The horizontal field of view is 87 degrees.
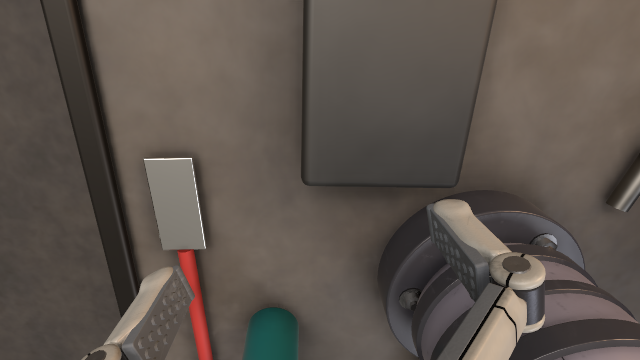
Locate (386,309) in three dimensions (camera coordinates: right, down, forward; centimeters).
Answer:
(6.8, 13.3, 34.7)

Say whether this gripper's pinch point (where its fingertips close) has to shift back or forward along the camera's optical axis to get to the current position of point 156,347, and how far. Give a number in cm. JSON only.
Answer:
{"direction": "back", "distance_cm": 2.5}

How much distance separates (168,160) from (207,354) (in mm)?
244

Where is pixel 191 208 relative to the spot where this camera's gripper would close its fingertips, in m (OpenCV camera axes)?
(-0.120, 0.001, 0.202)

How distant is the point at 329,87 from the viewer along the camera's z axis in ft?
0.843

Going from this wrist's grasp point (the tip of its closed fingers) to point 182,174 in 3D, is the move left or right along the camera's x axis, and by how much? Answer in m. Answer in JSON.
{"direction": "left", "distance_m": 0.123}

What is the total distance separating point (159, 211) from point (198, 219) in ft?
0.123

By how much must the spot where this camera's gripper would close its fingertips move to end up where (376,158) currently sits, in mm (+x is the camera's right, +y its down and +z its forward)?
(52, -44, 154)

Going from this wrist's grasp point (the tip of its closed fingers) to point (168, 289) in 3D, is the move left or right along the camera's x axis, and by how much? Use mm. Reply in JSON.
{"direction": "left", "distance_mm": 46}

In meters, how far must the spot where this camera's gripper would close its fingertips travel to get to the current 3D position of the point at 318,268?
0.261

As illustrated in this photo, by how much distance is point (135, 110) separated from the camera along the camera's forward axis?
301 mm

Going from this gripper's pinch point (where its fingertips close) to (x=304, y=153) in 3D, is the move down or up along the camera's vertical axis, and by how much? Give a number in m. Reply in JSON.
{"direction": "up", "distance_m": 0.048}

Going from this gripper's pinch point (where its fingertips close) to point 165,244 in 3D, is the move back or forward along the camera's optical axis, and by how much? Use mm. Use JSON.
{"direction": "forward", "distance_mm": 216}

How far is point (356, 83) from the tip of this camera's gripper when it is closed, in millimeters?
167

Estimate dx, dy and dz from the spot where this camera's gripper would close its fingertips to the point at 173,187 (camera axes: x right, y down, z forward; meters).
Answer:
(-0.133, -0.019, 0.193)

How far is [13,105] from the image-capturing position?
3.227 feet

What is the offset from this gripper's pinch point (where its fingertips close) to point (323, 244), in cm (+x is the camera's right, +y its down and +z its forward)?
(0.9, 4.3, 23.9)

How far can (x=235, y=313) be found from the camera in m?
0.397

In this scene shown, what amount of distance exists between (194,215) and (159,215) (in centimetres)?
3.4

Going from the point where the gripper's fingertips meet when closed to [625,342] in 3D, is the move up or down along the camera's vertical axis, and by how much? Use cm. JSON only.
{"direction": "down", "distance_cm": 6.9}
